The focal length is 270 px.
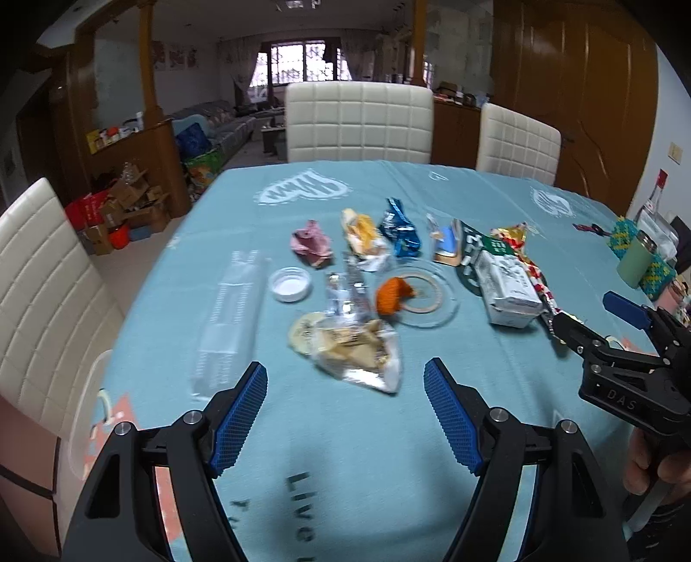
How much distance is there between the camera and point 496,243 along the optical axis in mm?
268

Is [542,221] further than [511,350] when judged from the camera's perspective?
Yes

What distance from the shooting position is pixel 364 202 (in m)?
0.400

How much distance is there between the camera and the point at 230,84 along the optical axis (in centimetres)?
376.6

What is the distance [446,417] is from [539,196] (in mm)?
691

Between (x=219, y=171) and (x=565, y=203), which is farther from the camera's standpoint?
(x=219, y=171)

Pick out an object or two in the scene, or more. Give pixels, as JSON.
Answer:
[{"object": "clear glass plate", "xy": [445, 309]}]

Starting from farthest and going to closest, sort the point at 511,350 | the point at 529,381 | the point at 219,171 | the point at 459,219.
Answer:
the point at 219,171 → the point at 459,219 → the point at 511,350 → the point at 529,381

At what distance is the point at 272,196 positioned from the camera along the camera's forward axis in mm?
415

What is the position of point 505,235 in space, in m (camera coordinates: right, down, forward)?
(0.229, -0.083, 0.324)

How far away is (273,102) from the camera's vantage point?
170.15 inches

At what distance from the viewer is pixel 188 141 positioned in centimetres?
188.2

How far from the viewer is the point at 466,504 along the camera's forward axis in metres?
0.124

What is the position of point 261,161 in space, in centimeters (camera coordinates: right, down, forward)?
(-98.8, -154.1, 272.5)

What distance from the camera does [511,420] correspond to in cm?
6.6

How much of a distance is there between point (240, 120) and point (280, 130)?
169.8 centimetres

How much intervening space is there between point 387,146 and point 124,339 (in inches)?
27.70

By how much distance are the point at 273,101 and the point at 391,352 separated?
5974mm
